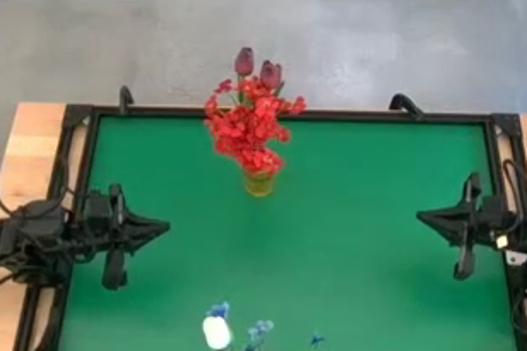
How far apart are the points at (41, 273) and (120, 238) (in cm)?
16.7
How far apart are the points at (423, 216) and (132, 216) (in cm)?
48.8
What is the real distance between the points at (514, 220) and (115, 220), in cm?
65.5
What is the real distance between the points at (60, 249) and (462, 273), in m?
0.642
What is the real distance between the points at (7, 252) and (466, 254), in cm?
72.2
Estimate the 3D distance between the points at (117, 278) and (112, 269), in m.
0.021
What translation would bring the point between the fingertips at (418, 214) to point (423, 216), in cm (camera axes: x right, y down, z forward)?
0.6, 0.3, -0.9
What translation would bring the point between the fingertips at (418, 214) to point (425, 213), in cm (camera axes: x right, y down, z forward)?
1.0, -0.3, -0.7
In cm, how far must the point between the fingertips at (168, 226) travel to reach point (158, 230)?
2.1
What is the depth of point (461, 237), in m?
0.891
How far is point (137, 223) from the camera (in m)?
0.910
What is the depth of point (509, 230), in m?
0.877
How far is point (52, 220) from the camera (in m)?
0.806
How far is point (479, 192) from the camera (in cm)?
91.8
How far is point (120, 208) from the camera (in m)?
0.942
